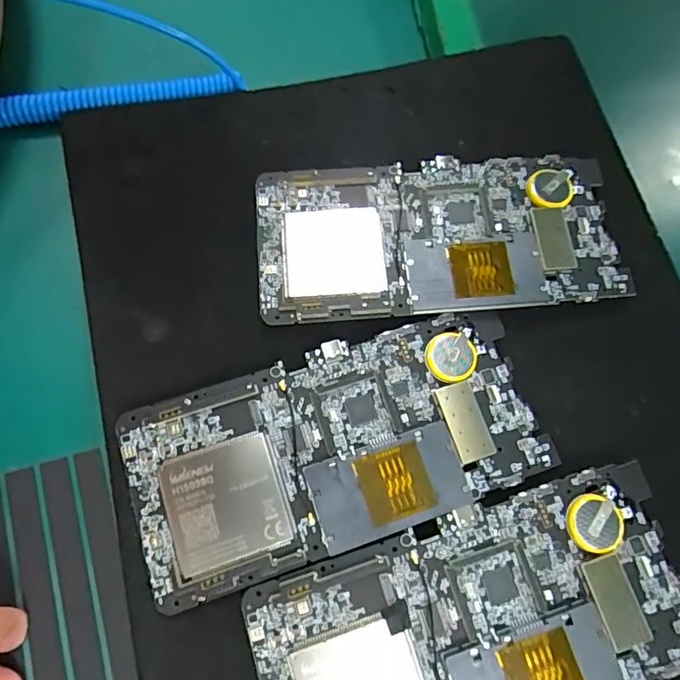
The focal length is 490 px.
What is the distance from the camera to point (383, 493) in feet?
0.597

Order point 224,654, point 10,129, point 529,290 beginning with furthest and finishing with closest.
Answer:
point 10,129 → point 529,290 → point 224,654

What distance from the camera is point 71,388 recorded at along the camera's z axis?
0.199 m

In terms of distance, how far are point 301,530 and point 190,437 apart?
5.4 centimetres

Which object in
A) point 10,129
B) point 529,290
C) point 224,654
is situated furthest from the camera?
point 10,129

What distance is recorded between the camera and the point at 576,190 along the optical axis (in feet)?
0.706

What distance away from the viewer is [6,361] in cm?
19.7

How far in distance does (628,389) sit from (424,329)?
0.086 meters

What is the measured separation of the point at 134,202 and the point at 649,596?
0.838ft

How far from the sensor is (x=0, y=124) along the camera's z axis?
0.219m

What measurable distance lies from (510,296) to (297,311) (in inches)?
3.40

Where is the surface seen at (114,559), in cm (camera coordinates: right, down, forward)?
(-8.5, 8.3, 18.5)

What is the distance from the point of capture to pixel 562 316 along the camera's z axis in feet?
0.672

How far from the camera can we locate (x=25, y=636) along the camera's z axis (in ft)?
0.565

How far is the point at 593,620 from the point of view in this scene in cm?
17.0

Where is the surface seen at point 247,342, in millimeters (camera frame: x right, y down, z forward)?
(-38, 1, 202)

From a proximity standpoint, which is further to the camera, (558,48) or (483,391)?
(558,48)

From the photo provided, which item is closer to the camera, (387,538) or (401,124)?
(387,538)

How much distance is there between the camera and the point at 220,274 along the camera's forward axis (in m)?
0.211

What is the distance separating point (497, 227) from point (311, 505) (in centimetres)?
13.9

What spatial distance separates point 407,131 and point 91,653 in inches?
9.89

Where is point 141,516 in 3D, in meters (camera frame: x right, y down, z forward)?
(-0.072, 0.064, 0.176)

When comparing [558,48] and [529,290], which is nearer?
[529,290]
